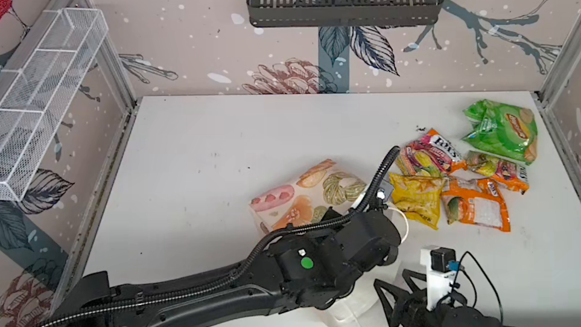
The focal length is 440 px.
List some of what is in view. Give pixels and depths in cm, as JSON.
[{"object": "green snack packet", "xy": [509, 130], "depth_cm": 104.3}, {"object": "orange Fox's candy packet", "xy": [480, 202], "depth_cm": 97.4}]
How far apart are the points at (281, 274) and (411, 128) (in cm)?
72.6
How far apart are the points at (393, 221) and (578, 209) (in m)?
0.434
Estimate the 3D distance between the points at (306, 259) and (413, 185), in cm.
50.9
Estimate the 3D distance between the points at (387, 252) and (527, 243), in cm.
54.6
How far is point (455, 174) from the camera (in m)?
1.050
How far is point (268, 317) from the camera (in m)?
0.505
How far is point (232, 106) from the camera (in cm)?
123.4
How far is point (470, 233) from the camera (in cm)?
95.7
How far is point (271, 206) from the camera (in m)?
0.870
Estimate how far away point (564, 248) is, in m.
0.946
